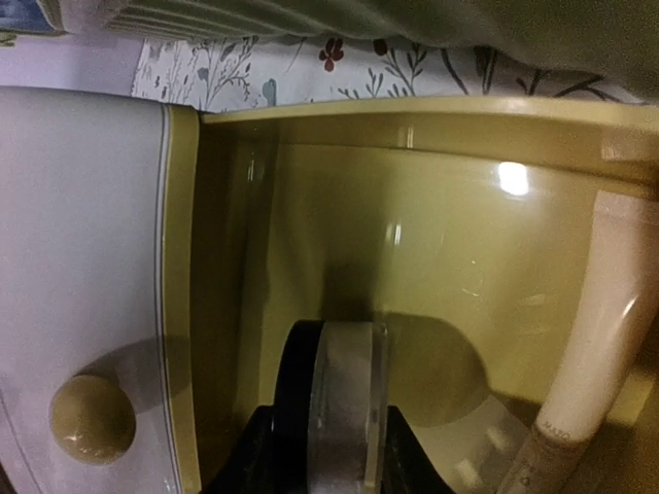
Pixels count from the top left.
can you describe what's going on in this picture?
it's a view down into a yellowish drawer with a pale front and a round knob. a pale tube lies inside on the right, and a round object with a black side and a clear or pale side is at the bottom, between dark gripper fingers. above the drawer there's some white fabric with a floral print and a greenish cloth.
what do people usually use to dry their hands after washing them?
a towel
Find the depth of the cream tube located at (597, 329). Report lengths in cm.
8.1 centimetres
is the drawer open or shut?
the drawer is open.
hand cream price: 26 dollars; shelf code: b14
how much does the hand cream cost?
the hand cream costs 26 dollars.
